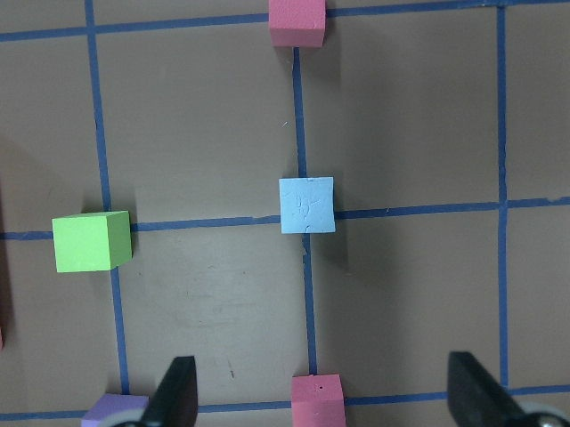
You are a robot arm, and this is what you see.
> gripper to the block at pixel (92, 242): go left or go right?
Left.
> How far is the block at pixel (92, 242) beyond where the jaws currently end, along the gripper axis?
Approximately 0.287 metres.
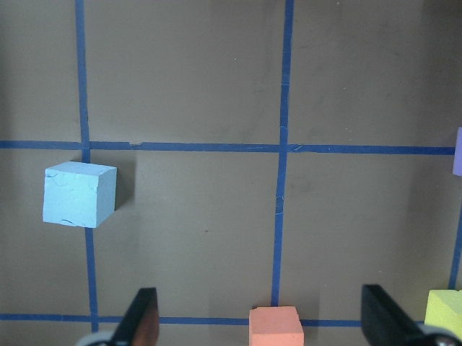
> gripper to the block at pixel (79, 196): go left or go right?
Left.
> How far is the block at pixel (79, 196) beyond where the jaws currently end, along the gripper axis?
Approximately 0.207 metres.
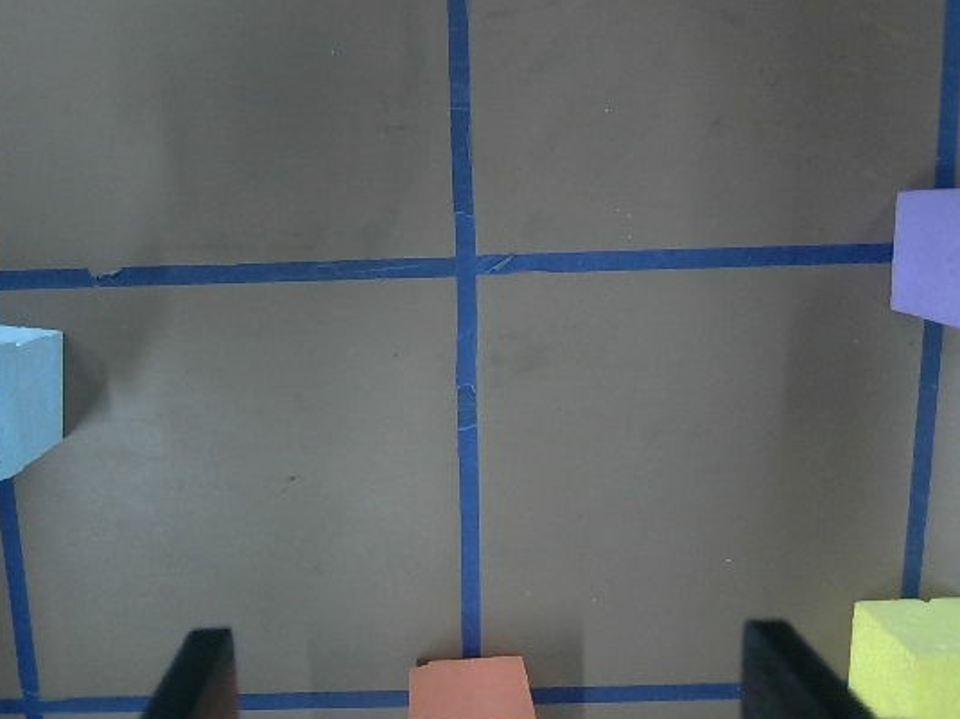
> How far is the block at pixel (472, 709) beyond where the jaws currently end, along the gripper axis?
Approximately 0.231 metres.
